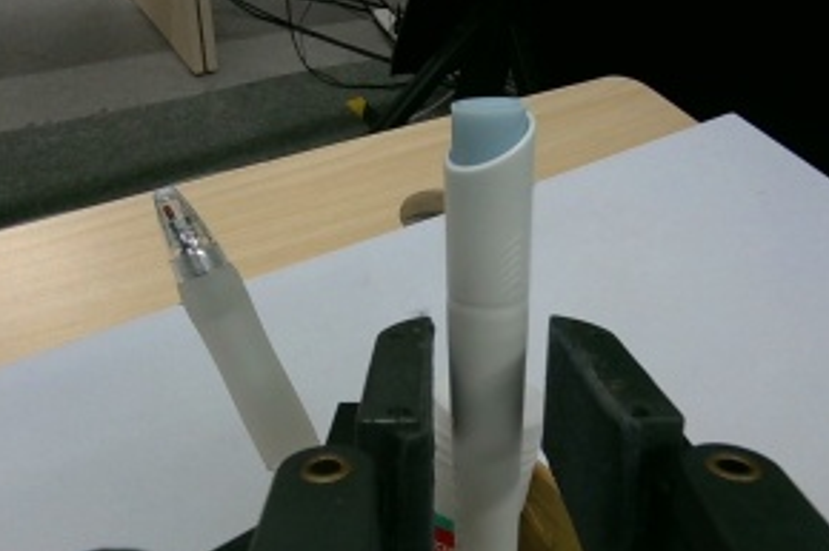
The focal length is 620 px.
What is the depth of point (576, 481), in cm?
9.1
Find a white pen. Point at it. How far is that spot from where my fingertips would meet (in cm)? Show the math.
Where the fingertips would meet: pixel (492, 367), depth ≈ 11.4 cm
White pen: pixel (215, 298), depth ≈ 11.1 cm
Forward = object depth − fingertip depth = 11.1 − 11.4 = -0.3 cm
Right of the fingertips ≈ -5.0 cm
Down from the fingertips ≈ -1.2 cm
Total distance = √(forward² + right² + down²) = √((-0.3)² + (-5.0)² + (-1.2)²) = 5.2 cm
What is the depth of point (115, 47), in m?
1.583
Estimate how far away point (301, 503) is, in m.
0.064
